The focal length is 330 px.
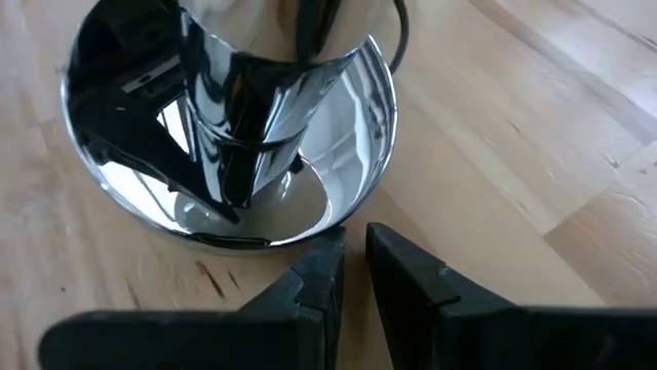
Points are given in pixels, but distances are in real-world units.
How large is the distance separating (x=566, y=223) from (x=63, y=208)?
180mm

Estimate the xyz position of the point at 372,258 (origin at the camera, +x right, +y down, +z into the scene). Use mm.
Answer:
(13, 22, 101)

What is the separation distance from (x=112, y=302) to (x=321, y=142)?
8.7 centimetres

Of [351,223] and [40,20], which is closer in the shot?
[351,223]

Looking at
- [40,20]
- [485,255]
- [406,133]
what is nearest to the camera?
[485,255]

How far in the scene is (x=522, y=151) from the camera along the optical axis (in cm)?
13.2

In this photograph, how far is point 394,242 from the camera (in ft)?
0.293

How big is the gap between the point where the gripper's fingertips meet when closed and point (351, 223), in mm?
12

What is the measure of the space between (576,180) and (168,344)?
0.142 metres

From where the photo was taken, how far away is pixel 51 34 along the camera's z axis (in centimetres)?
17.3

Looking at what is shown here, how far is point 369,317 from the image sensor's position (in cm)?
10.3

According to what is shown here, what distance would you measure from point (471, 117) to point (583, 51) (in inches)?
3.01

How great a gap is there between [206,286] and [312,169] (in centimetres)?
5.3

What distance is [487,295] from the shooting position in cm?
6.2

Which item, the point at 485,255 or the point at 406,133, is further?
the point at 406,133

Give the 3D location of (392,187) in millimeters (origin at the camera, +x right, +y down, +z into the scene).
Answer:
(23, 1, 126)

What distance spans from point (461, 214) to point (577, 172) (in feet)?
0.165

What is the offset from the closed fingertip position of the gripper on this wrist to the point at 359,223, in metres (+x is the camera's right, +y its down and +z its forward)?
(0.000, -0.005, 0.011)

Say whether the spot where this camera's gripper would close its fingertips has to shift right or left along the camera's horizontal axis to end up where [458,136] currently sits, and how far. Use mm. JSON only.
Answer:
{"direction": "right", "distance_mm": 42}

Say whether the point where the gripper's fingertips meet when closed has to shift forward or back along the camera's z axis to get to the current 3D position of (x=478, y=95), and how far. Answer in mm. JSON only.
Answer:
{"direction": "forward", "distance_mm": 40}

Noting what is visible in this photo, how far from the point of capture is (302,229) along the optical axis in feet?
0.371

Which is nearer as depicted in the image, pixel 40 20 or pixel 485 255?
pixel 485 255

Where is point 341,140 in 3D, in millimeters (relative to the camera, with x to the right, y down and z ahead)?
(4, -17, 125)

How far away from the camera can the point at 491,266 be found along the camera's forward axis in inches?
4.26

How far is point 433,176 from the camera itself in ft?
0.419

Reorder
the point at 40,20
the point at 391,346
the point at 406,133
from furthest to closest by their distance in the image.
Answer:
the point at 40,20 > the point at 406,133 > the point at 391,346

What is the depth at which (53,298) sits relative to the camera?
0.106 m
